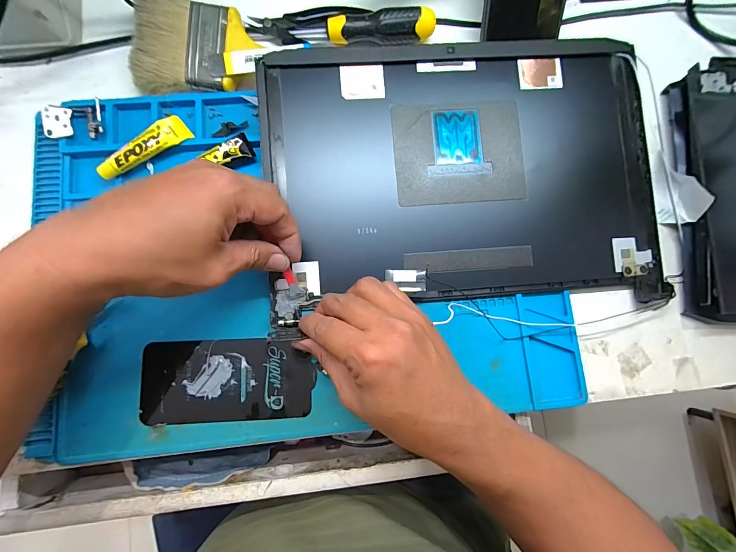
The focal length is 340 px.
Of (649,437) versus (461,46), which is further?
(649,437)

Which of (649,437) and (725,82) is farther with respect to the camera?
(649,437)

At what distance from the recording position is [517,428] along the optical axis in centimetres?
25.0

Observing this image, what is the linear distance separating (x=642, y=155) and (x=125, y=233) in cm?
43.0

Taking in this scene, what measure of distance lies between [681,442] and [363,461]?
4.016 ft

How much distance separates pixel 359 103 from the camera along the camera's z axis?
0.314 m

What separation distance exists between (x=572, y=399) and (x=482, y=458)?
5.05 inches

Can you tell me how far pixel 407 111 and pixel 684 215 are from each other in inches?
11.11

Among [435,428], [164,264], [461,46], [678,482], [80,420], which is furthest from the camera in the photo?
[678,482]

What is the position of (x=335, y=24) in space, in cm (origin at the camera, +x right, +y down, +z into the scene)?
(-3.1, -24.4, 32.5)

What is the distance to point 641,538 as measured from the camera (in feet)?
0.801

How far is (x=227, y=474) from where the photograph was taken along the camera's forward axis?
1.047ft

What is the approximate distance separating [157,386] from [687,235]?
50.8 cm

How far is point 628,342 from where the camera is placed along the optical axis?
1.035 ft

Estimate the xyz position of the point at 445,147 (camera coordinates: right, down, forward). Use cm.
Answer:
(7.3, -12.0, 31.4)

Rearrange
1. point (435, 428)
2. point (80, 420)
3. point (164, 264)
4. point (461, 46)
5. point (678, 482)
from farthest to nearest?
1. point (678, 482)
2. point (461, 46)
3. point (80, 420)
4. point (435, 428)
5. point (164, 264)

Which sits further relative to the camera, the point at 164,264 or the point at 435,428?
the point at 435,428

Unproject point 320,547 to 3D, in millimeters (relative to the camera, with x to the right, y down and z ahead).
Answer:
(-36, 209, 258)

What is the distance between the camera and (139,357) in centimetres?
28.8

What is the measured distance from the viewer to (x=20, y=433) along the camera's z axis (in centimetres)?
21.5

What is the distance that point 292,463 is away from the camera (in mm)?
334

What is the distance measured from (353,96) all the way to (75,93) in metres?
0.264

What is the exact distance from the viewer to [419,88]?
31.7cm
